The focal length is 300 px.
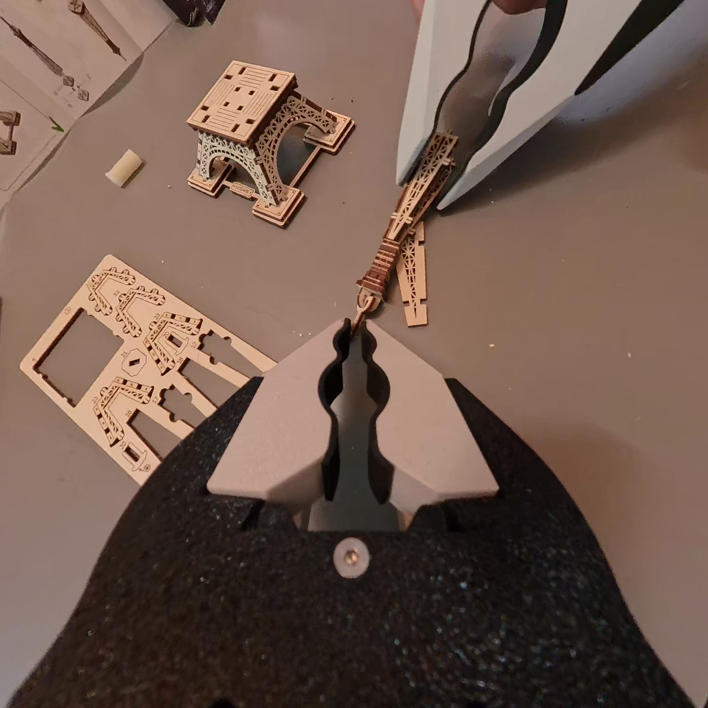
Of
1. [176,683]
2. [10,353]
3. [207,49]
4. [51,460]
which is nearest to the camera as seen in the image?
[176,683]

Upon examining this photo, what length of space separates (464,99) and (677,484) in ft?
0.730

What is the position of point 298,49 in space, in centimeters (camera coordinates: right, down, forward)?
(-4.0, -22.3, 21.8)

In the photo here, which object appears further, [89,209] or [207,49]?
[207,49]

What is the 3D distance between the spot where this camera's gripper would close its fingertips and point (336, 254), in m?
0.047

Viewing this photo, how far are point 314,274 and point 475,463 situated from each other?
0.133m

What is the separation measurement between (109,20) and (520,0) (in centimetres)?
29.9

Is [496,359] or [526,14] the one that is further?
[526,14]

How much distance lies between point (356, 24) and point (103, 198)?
0.222m

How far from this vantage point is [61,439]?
0.172m

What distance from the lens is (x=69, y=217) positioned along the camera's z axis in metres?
0.218

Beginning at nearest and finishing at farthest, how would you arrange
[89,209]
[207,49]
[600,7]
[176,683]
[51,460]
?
[176,683] < [600,7] < [51,460] < [89,209] < [207,49]

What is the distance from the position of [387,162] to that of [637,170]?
0.128m

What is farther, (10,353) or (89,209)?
(89,209)

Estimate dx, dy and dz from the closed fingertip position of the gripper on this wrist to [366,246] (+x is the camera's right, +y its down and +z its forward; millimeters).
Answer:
(7, -46, 15)

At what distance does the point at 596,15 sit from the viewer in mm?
106

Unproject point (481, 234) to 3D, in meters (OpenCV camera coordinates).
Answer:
(0.067, -0.063, 0.157)

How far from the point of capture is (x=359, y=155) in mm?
184

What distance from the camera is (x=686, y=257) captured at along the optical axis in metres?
0.135

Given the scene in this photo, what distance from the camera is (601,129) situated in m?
0.158

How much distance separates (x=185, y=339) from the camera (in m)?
0.171

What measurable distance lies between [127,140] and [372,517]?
0.314 m

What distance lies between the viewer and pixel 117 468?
0.529ft

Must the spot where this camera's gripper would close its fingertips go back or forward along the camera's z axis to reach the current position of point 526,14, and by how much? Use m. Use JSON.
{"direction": "forward", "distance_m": 0.034}

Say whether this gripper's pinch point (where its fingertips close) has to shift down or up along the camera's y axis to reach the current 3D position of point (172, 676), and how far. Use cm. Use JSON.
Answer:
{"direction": "down", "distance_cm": 5.6}

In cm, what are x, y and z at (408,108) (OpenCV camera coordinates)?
(2.4, -10.8, 13.2)

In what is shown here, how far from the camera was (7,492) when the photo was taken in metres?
0.169
